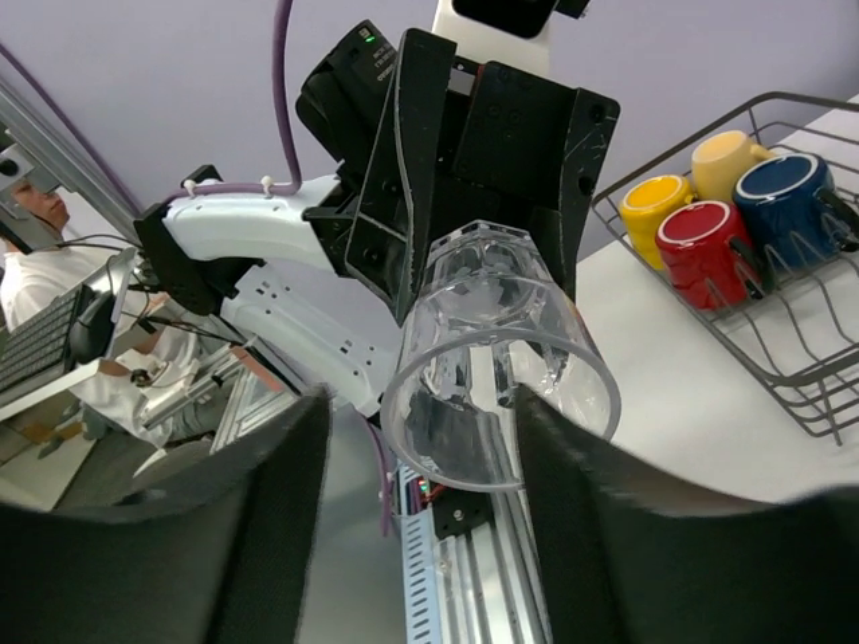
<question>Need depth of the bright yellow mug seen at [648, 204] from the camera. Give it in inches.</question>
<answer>24.0 in.</answer>
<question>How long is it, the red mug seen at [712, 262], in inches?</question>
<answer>4.5 in.</answer>
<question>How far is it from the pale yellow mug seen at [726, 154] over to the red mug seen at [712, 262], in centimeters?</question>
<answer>13.5 cm.</answer>
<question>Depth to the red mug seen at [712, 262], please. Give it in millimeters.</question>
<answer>521 mm.</answer>
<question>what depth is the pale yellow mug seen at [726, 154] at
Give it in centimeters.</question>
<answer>56.4 cm.</answer>
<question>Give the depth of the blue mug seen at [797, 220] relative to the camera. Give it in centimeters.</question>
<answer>50.0 cm.</answer>
